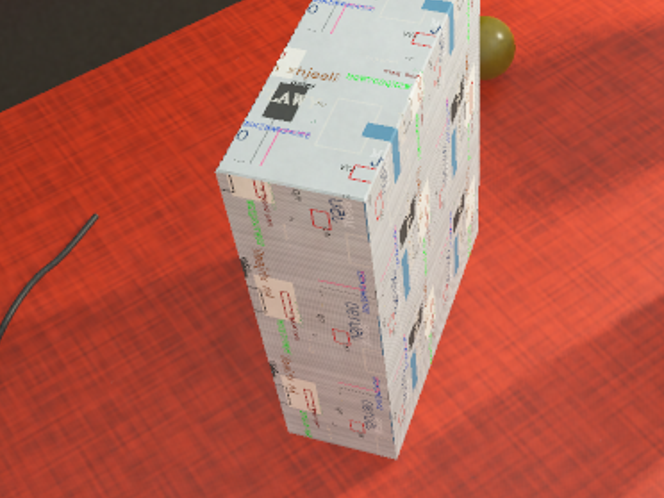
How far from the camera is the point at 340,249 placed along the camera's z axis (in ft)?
1.34

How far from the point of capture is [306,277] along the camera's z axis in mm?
432

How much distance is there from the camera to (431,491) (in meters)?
0.52

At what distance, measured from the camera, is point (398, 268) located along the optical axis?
0.45 m

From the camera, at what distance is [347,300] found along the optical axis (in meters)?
0.43

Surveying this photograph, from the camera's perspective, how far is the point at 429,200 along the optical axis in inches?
18.88

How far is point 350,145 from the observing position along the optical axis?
15.75 inches

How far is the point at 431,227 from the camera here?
0.49 m

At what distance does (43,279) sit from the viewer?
630 millimetres
